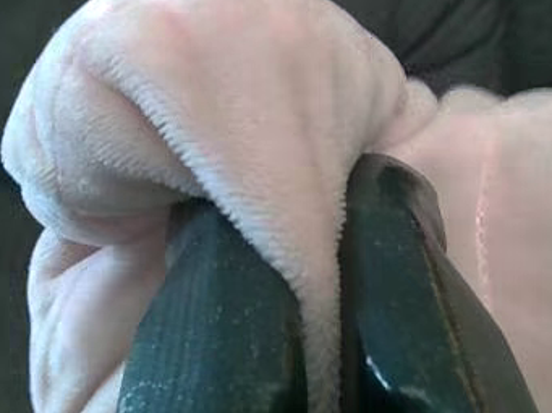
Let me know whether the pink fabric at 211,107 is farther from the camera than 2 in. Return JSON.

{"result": true}

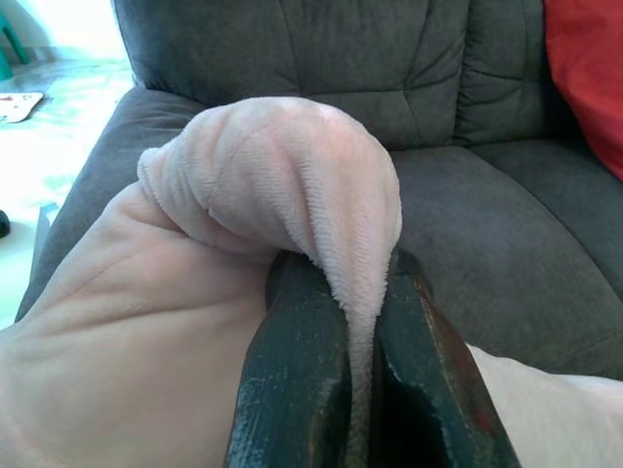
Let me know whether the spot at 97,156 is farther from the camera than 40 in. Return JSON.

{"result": false}

